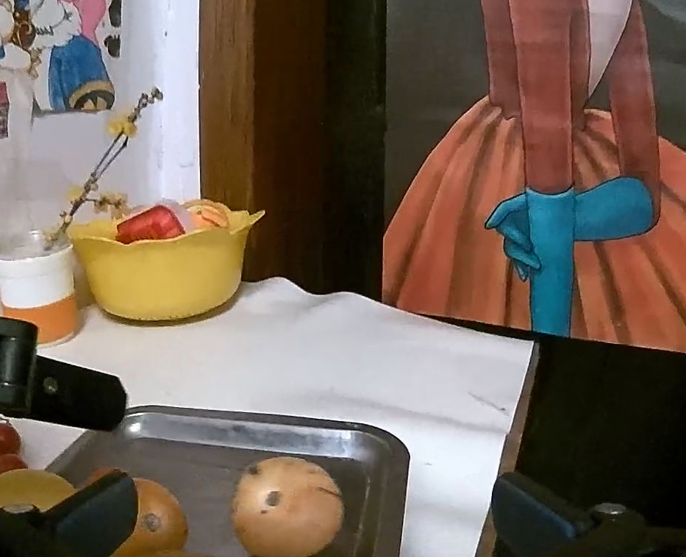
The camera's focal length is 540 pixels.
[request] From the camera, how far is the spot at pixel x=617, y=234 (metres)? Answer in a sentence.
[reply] The range from the camera to the spot at pixel x=617, y=234 is 0.732 m.
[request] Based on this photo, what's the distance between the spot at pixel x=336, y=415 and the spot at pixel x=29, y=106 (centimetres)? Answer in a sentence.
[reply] distance from the spot at pixel x=336, y=415 to the spot at pixel x=29, y=106 is roughly 44.7 cm
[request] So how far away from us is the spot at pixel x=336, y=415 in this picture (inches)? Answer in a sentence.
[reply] The spot at pixel x=336, y=415 is at a depth of 14.8 in.
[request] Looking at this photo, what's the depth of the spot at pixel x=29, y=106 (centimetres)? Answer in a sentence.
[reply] The camera sees the spot at pixel x=29, y=106 at a depth of 49.5 cm.
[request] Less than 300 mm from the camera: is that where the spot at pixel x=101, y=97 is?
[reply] no
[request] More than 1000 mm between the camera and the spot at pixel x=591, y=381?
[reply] no
